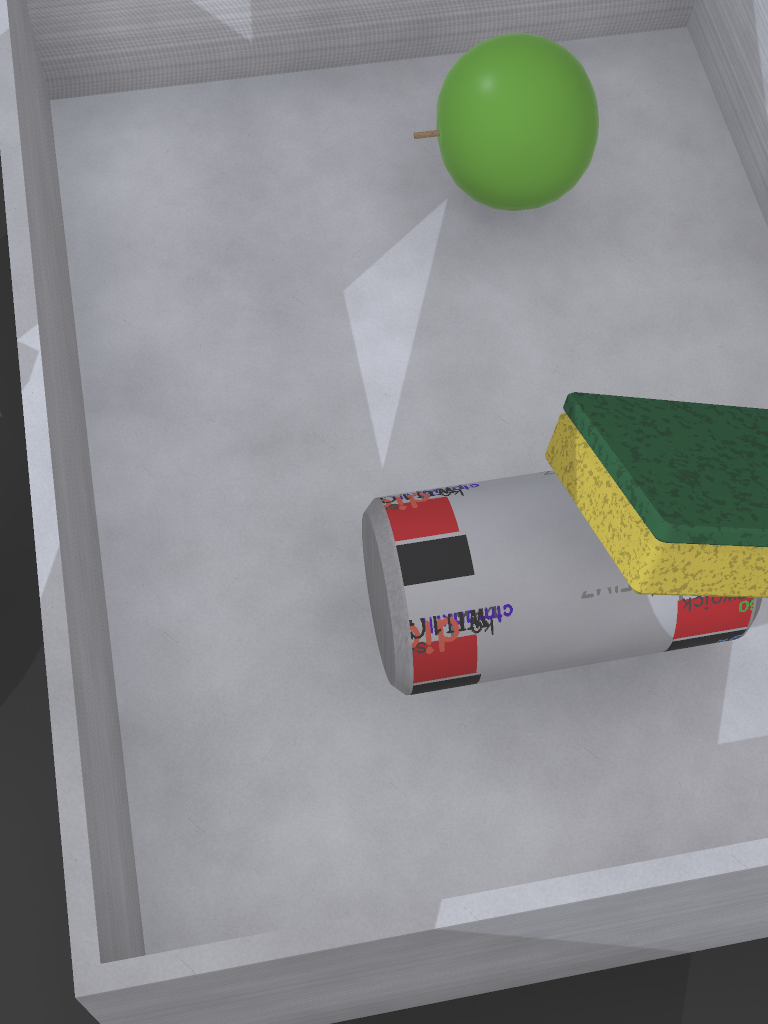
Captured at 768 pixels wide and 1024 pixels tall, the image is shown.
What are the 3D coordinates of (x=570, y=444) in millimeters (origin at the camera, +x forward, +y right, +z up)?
(416, 55, 20)

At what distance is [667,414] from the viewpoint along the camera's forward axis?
42.5cm

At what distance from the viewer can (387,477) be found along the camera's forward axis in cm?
52.6

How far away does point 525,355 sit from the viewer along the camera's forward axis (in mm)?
554

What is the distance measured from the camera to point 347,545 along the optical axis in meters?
0.512

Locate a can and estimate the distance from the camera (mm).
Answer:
[513, 588], 438 mm

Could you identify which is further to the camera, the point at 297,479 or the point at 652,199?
the point at 652,199

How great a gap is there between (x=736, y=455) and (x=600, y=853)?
14.1cm

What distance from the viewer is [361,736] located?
0.478m

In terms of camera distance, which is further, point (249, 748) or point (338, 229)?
point (338, 229)

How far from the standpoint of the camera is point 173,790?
0.467 m

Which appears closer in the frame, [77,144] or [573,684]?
[573,684]

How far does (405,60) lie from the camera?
62.6 cm

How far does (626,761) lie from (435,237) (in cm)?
23.0

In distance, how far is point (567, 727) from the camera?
48.3cm

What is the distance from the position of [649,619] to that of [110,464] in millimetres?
207

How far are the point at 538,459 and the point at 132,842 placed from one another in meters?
0.203

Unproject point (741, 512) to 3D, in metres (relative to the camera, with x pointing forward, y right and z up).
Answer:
(0.385, 0.098, 0.000)
